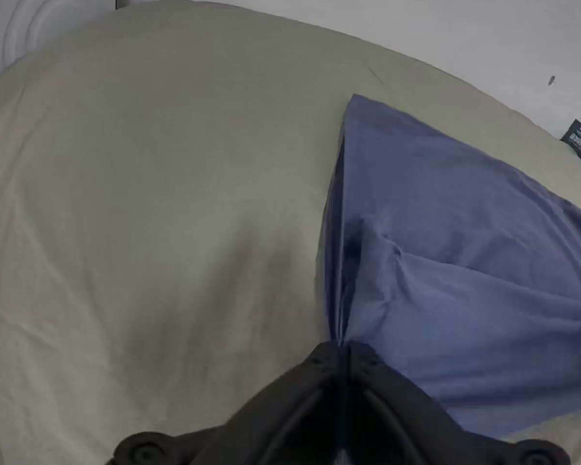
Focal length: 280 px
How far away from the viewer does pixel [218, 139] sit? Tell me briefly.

Measured from the camera, pixel [218, 139] is 24.6 centimeters away.

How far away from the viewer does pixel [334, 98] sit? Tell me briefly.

Measured from the camera, pixel [334, 98] is 33.4 centimeters away.

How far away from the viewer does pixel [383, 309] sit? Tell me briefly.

Measured from the camera, pixel [383, 309] is 16.2 centimeters away.

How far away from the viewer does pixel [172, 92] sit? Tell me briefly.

Measured from the camera, pixel [172, 92] is 28.6 centimeters away.

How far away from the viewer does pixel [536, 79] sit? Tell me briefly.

Measured from the camera, pixel [536, 79] is 59.5 centimeters away.

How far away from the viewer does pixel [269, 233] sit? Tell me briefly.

Measured from the camera, pixel [269, 233] is 19.4 centimeters away.

